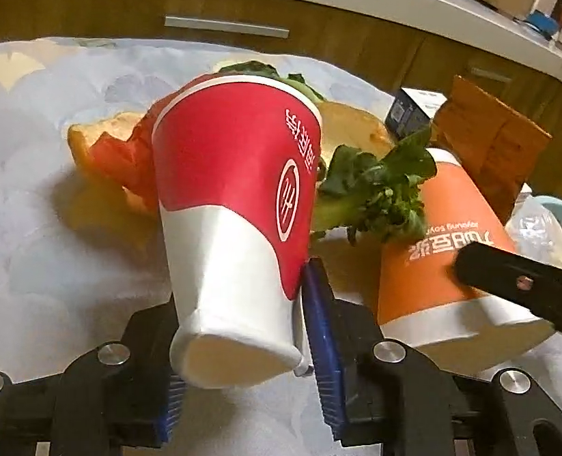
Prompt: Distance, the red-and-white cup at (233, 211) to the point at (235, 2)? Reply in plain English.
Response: The vector from the red-and-white cup at (233, 211) to the point at (235, 2) has a length of 387mm.

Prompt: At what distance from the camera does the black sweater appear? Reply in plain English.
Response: I can't find the black sweater in this picture.

